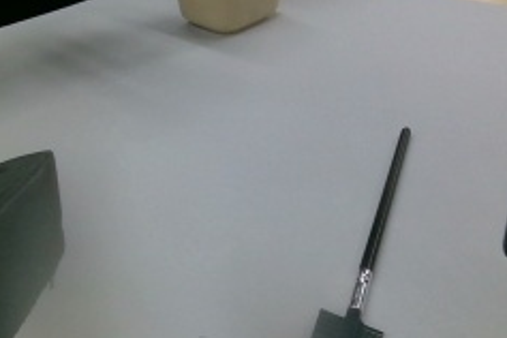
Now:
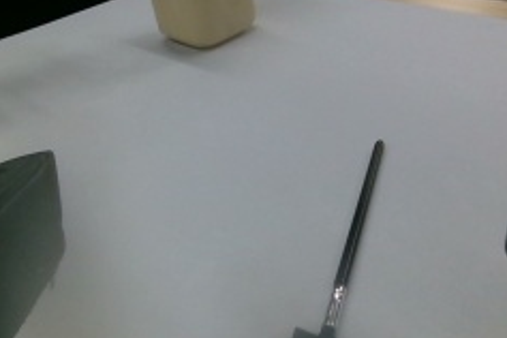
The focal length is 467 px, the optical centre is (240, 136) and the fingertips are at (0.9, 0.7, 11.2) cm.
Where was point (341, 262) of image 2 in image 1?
[366, 248]
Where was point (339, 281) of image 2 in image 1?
[364, 265]
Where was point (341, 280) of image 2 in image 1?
[367, 265]
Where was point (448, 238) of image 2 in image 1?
[475, 226]
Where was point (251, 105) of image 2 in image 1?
[274, 91]
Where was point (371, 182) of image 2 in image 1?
[396, 170]
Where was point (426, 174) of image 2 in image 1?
[452, 162]
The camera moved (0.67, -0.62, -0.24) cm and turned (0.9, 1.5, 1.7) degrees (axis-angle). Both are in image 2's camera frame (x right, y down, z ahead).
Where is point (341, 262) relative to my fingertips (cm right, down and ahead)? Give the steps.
In image 1: (366, 248)
Lens distortion: small
Without the rotation = (366, 248) rotated by (-0.9, -1.5, -1.7) degrees = (357, 251)
Parallax in x = 357 - 341 = 16 px
Pixels from centre = 357 - 240 = 117 px
Depth = (focal length × move right - pixels from centre × move ahead) / parallax = (467 × 0.67 - 117 × (-0.24)) / 16 = (312.89 - (-28.08)) / 16 = 340.97 / 16 = 21.3 cm
Right of the camera = (x - centre x) × depth / focal length = (341 - 240) × 21.3 / 467 = 4.6 cm
Down from the camera = (y - centre y) × depth / focal length = (262 - 136) × 21.3 / 467 = 5.7 cm
Offset = (right, down, depth) - fingertips = (4.6, 5.7, 21.3) - (0.9, 0.7, 11.2) = (3.7, 5.0, 10.1) cm
Between the fingers? no
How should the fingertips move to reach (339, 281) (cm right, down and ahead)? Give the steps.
In image 1: (364, 265)
Lens distortion: small
Without the rotation = (364, 265) rotated by (-0.9, -1.5, -1.7) degrees = (355, 268)
Parallax in x = 355 - 339 = 16 px
Pixels from centre = 355 - 240 = 115 px
Depth = (focal length × move right - pixels from centre × move ahead) / parallax = (467 × 0.67 - 115 × (-0.24)) / 16 = (312.89 - (-27.6)) / 16 = 340.49 / 16 = 21.3 cm
Right of the camera = (x - centre x) × depth / focal length = (339 - 240) × 21.3 / 467 = 4.5 cm
Down from the camera = (y - centre y) × depth / focal length = (281 - 136) × 21.3 / 467 = 6.6 cm
Offset = (right, down, depth) - fingertips = (4.5, 6.6, 21.3) - (0.9, 0.7, 11.2) = (3.6, 5.9, 10.1) cm
Between the fingers? no
